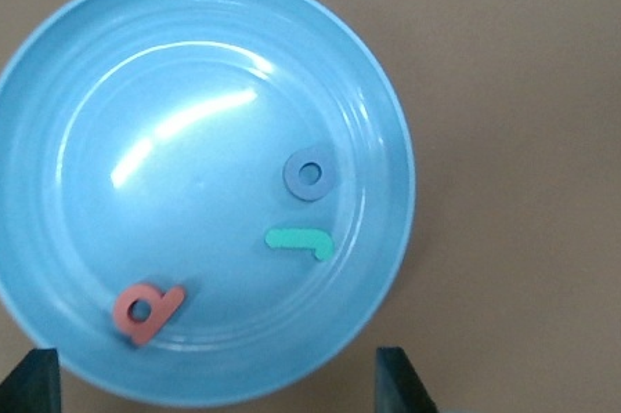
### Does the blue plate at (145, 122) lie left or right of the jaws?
left

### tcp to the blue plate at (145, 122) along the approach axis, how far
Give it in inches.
about 3.9 in

